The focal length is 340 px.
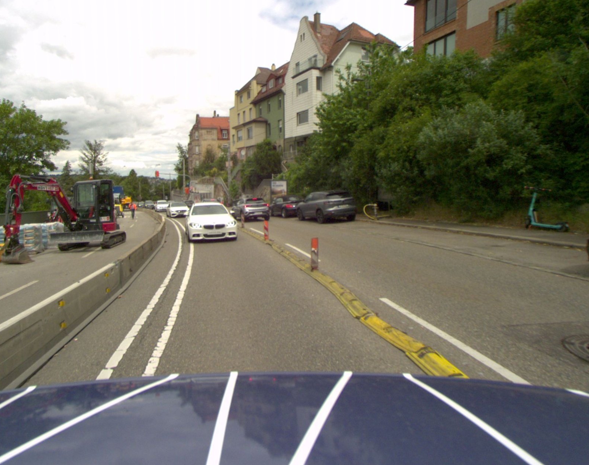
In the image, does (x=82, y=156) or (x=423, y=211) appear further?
(x=82, y=156)

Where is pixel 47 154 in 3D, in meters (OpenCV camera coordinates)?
(-18.62, -5.80, 22.11)

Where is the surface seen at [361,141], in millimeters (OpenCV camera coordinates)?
(3306, -4814, 18127)

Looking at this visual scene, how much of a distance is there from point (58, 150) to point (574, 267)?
2742 centimetres

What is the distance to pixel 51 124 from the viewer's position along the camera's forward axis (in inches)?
784

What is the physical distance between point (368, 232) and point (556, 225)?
210 inches

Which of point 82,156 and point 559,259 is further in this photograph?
point 82,156

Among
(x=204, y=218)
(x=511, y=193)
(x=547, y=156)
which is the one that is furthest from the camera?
(x=204, y=218)

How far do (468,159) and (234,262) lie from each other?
856 centimetres

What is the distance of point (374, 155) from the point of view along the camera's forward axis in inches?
706

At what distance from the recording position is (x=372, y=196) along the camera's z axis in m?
20.0

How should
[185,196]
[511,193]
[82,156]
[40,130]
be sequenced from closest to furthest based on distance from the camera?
1. [511,193]
2. [40,130]
3. [185,196]
4. [82,156]

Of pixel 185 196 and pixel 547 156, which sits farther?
pixel 185 196

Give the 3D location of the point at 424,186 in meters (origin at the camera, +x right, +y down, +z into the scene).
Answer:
(6.06, -2.32, 17.62)

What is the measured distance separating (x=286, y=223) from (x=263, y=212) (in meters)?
1.49

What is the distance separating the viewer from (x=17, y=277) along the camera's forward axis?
7.26 metres

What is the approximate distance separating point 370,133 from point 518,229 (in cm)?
846

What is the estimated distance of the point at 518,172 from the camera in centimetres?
1131

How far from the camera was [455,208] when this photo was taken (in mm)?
13757

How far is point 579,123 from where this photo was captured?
1096cm

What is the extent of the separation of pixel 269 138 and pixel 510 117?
40792mm

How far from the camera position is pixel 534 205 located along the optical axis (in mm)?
10728

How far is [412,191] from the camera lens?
1590 centimetres
